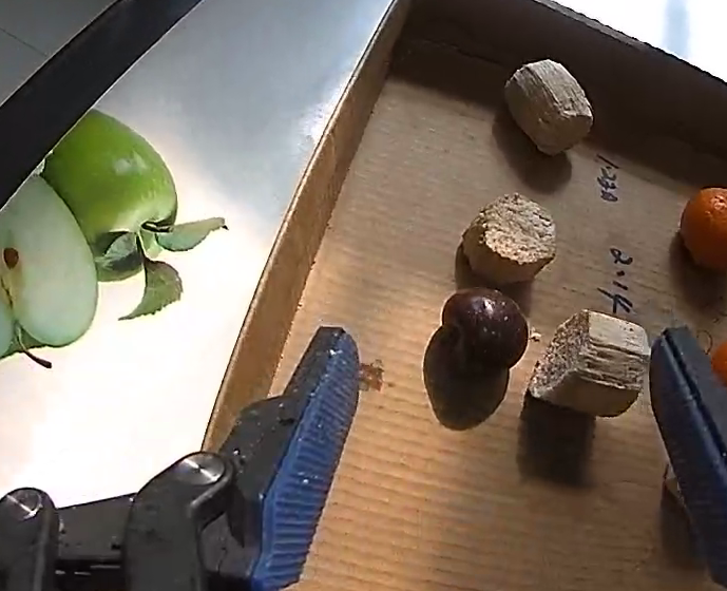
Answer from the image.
* **camera depth of the dark round fruit at (484, 329):** 18.4 cm
* **measured depth of the pale fruit chunk at (592, 364):** 17.4 cm
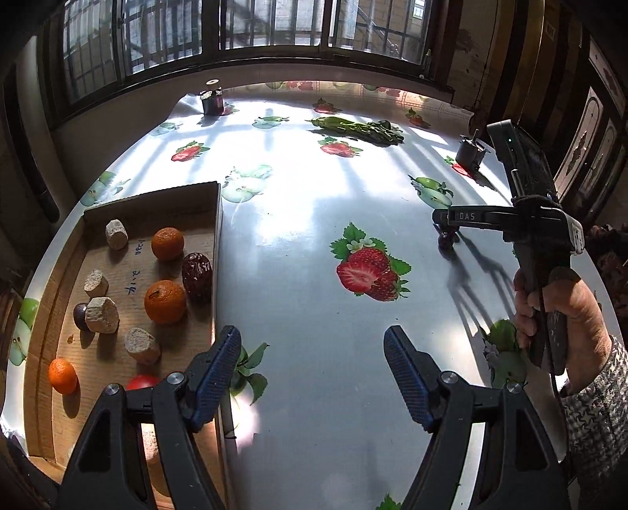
* **camera depth of the date at (448, 240):** 23.8 cm
* **measured depth of the tomato at (141, 381):** 11.4 cm
